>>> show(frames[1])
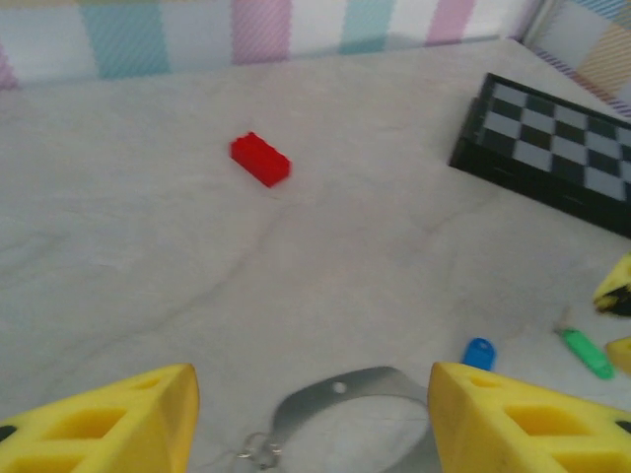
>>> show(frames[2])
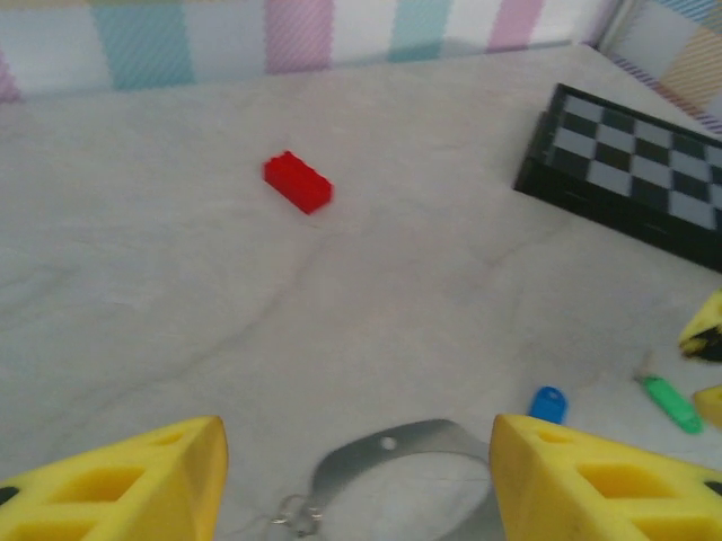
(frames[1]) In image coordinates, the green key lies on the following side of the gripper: right.
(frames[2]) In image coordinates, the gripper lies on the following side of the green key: left.
